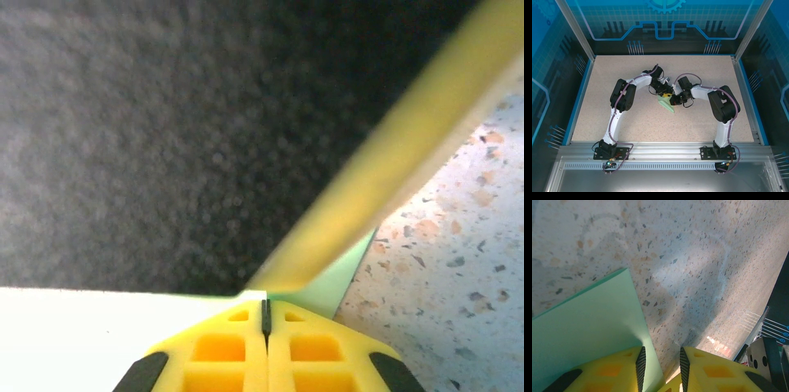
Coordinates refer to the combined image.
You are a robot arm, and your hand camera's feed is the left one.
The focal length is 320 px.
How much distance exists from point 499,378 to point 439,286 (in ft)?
0.071

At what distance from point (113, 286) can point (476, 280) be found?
0.073 meters

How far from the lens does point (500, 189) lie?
0.208ft

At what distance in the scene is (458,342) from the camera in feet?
0.232

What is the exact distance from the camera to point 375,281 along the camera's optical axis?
7.9 centimetres

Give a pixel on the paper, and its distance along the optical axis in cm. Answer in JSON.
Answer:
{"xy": [331, 281], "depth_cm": 8.5}

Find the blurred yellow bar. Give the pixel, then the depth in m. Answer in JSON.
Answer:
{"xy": [393, 155], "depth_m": 0.022}

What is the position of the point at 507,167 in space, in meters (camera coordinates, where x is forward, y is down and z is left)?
(0.062, -0.006, -0.048)

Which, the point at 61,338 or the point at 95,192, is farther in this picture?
the point at 61,338

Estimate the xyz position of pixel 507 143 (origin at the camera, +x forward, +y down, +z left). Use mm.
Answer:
(62, -11, -48)

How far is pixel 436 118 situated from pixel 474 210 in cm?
5.6

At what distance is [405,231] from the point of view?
0.074 metres

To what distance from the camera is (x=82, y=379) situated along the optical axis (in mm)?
170

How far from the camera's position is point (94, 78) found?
0.60 inches

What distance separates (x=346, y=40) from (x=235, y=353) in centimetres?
7.0

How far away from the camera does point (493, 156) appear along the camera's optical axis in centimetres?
6.4

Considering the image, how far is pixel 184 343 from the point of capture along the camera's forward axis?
66 millimetres

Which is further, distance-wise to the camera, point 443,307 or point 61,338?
point 61,338

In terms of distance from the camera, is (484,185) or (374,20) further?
(484,185)
